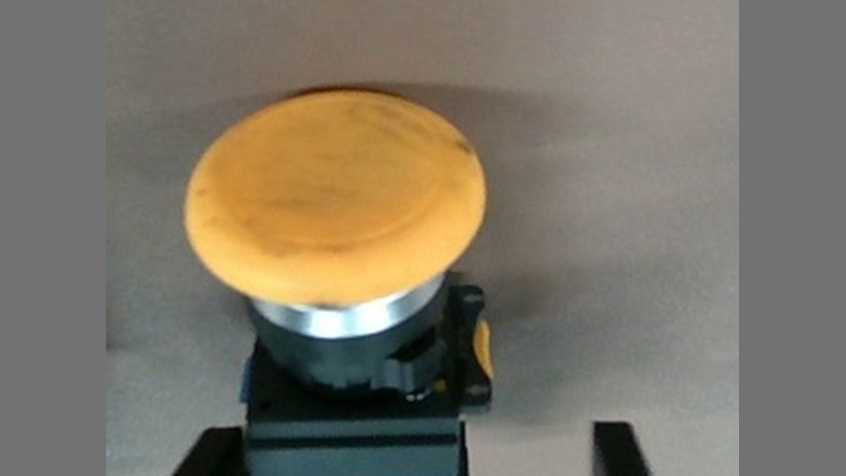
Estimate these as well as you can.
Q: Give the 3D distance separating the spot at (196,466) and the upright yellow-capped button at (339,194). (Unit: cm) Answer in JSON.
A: {"value_cm": 6.5}
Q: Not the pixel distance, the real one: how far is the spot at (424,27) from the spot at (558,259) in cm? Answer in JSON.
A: {"value_cm": 5.1}
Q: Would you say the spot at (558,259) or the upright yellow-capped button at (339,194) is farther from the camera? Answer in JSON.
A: {"value": "spot at (558,259)"}
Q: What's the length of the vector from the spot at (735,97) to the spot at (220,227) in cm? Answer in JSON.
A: {"value_cm": 7.8}
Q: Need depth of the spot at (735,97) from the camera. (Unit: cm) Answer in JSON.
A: {"value_cm": 12.7}
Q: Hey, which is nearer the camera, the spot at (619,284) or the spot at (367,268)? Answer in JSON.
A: {"value": "spot at (367,268)"}
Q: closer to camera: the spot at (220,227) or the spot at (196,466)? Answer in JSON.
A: {"value": "spot at (220,227)"}
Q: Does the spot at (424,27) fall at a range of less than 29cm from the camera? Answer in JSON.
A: {"value": true}
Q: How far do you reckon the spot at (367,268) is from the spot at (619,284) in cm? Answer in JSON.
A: {"value_cm": 6.5}
